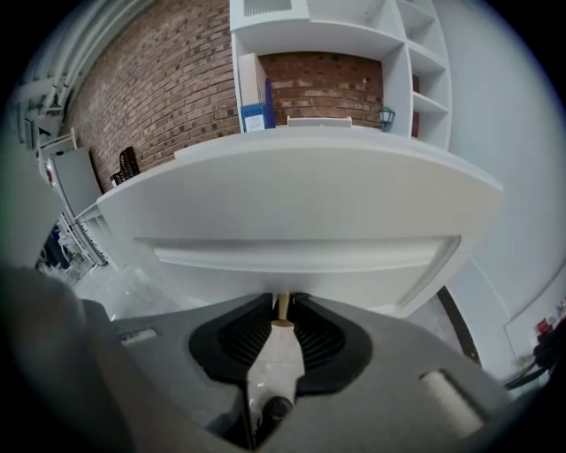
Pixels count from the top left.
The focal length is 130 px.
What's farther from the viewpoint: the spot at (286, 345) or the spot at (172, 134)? the spot at (172, 134)
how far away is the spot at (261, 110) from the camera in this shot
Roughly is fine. 36 cm
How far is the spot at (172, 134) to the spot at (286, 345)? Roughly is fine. 146 cm
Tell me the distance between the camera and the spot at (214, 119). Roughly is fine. 64 cm
